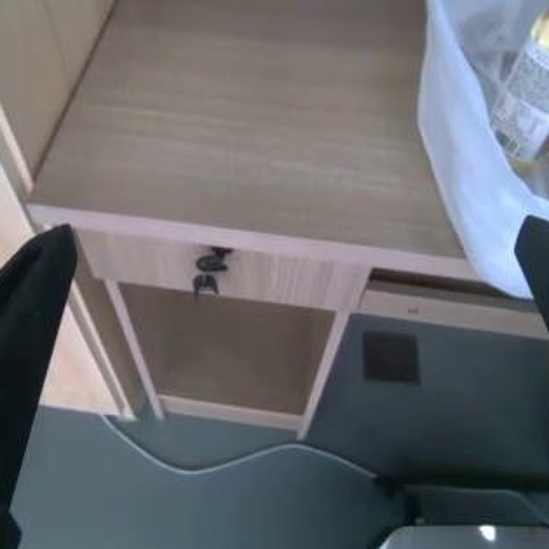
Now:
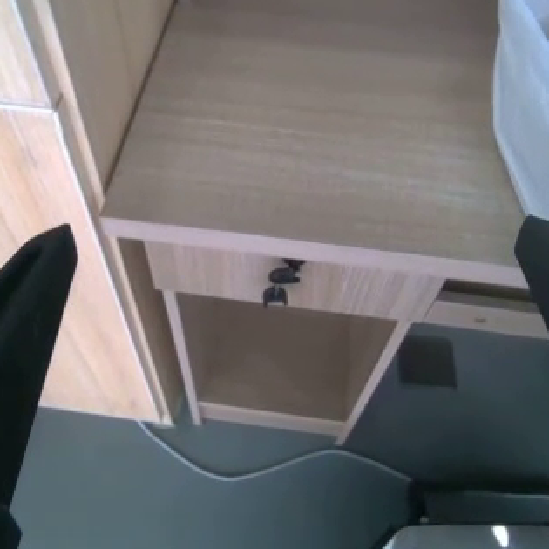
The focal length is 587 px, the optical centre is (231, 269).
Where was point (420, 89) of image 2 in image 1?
[355, 82]
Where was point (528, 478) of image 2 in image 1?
[487, 472]
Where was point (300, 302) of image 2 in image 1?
[233, 291]
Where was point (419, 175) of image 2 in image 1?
[346, 165]
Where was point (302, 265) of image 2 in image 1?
[229, 253]
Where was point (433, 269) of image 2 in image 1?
[358, 257]
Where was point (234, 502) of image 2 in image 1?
[194, 496]
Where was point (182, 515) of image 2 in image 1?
[141, 507]
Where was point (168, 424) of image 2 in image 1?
[129, 417]
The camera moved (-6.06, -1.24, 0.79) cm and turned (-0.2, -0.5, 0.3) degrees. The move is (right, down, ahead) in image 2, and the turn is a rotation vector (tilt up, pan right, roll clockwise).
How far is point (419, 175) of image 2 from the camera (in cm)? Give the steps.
Same point in image 1: (346, 165)
Lens distortion: small
Corrected for the turn = (346, 165) rotated by (0.2, 0.5, -0.3) degrees = (351, 162)
Disparity in x = 351 - 419 = -68 px
Pixels from centre = 351 - 231 = 120 px
Depth = (focal length * move right - pixels from centre * move ahead) / disparity = (587 * (-6.06) - 120 * 0.79) / (-68) = (-3557.22 - 94.8) / (-68) = -3652.02 / (-68) = 53.7 cm
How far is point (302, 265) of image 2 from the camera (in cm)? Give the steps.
Same point in image 1: (229, 253)
Lens distortion: small
Corrected for the turn = (229, 253) rotated by (0.2, 0.5, -0.3) degrees = (234, 251)
Disparity in x = 234 - 302 = -68 px
Pixels from centre = 234 - 231 = 3 px
Depth = (focal length * move right - pixels from centre * move ahead) / disparity = (587 * (-6.06) - 3 * 0.79) / (-68) = (-3557.22 - 2.37) / (-68) = -3559.59 / (-68) = 52.3 cm
